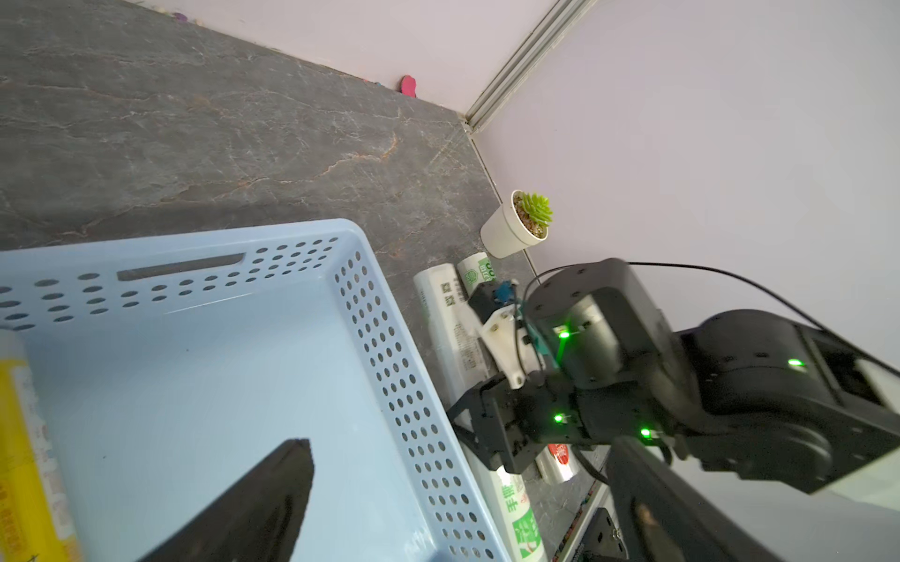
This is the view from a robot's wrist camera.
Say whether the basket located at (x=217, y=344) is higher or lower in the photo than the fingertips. higher
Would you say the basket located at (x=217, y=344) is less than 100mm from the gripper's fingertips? no
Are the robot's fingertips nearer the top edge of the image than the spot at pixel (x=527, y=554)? yes
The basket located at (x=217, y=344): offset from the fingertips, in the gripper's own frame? 190mm to the left, then 73mm down, then 142mm forward
